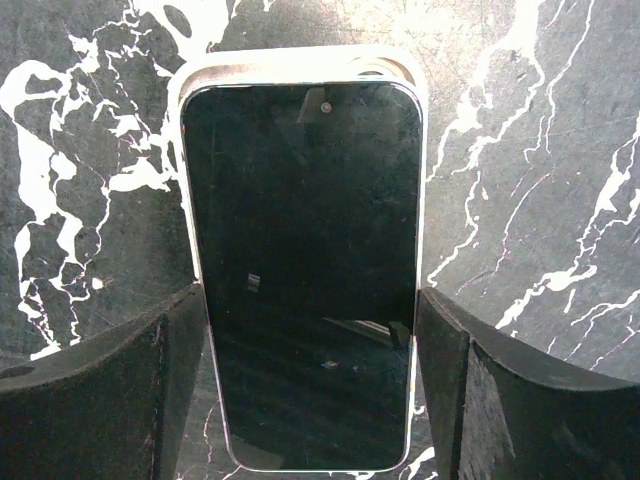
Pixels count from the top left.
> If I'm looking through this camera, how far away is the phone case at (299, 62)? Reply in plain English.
12.2 centimeters from the camera.
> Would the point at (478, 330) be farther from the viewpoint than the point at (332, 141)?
no
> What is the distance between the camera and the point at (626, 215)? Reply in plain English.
I'd estimate 16.2 centimeters.
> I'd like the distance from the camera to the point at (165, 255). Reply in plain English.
Approximately 15.6 centimeters.
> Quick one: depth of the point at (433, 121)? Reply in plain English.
It's 14.3 centimeters away.
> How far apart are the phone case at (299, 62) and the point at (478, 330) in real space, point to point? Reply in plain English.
Roughly 8.6 centimeters.
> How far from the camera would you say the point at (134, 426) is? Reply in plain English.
About 9.2 centimeters from the camera.
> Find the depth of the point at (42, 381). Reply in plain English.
That's 6.8 centimeters.
